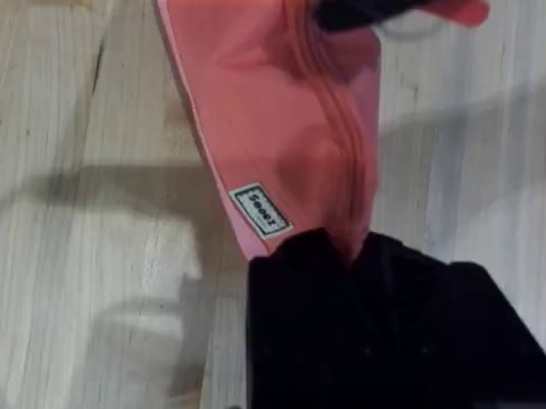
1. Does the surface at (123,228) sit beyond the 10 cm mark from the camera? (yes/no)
yes
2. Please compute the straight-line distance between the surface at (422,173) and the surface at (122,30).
21.9 cm
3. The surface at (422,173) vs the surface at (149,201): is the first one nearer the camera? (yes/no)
no
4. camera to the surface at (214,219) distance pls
26.1 cm
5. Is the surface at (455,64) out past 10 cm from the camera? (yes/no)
yes
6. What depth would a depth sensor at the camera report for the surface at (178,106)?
26.0 cm
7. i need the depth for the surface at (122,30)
25.5 cm
